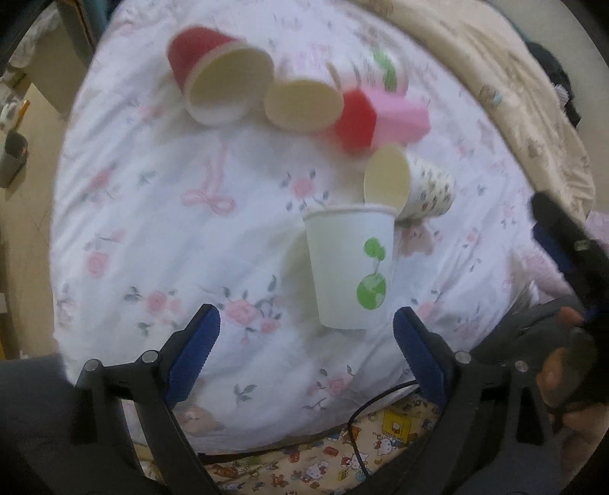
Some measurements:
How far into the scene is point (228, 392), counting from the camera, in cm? 15.1 cm.
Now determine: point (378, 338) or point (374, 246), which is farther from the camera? Point (378, 338).
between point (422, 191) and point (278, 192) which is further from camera Point (278, 192).
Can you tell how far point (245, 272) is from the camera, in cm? 18.2 cm.
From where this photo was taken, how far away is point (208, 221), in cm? 18.1 cm.
